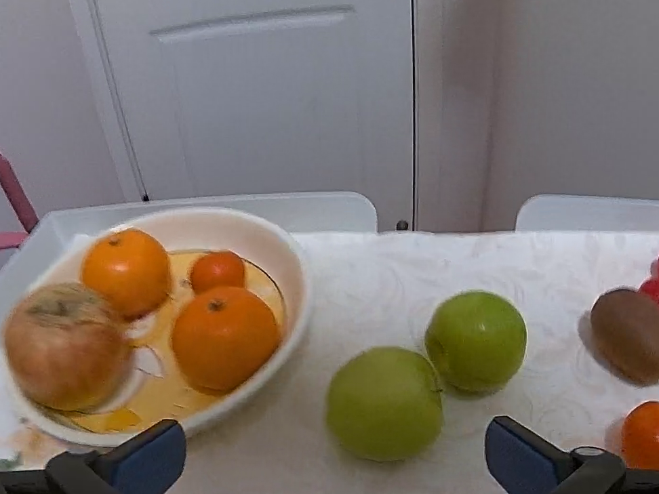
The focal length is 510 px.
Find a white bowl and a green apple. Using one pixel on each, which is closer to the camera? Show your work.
White bowl: pixel (251, 236), depth ≈ 34.6 cm
Green apple: pixel (383, 404), depth ≈ 21.6 cm
Compare the depths: 21.6 < 34.6
Closer to the camera: green apple
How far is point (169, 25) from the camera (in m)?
1.036
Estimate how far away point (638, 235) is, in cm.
34.8
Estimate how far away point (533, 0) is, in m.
0.716
